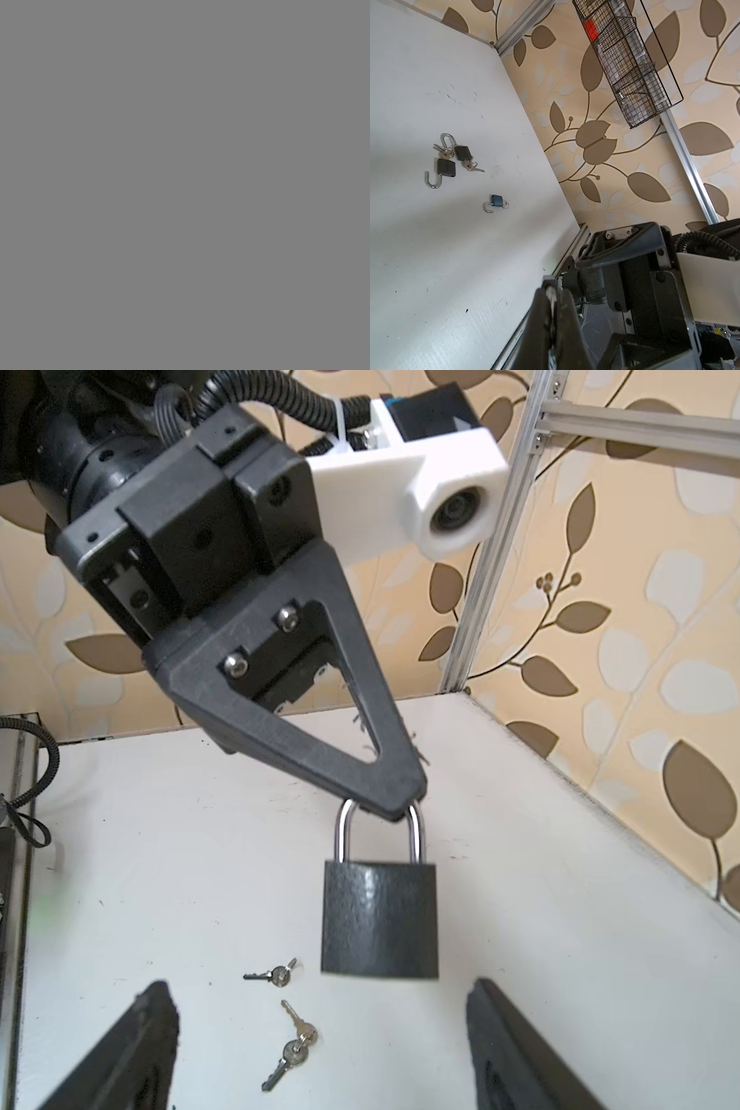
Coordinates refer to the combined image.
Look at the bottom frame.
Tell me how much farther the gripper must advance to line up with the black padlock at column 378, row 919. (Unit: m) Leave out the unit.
0.024
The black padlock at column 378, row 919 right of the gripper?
yep
